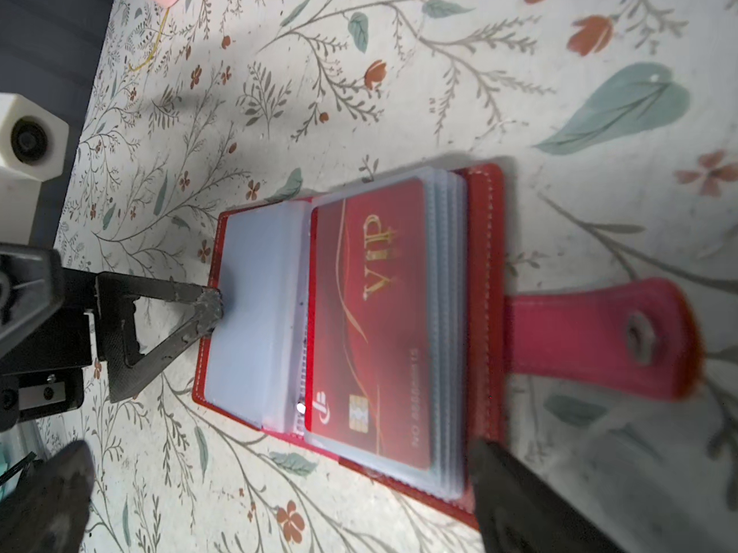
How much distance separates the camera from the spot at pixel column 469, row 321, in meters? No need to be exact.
0.13 meters

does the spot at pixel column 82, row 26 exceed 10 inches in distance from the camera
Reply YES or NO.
YES

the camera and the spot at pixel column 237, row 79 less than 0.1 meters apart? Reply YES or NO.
NO

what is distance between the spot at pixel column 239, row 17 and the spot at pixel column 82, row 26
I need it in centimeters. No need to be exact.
38 centimeters

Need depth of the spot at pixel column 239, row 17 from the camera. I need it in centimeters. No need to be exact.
24 centimeters

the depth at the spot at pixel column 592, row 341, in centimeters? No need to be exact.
12 centimeters

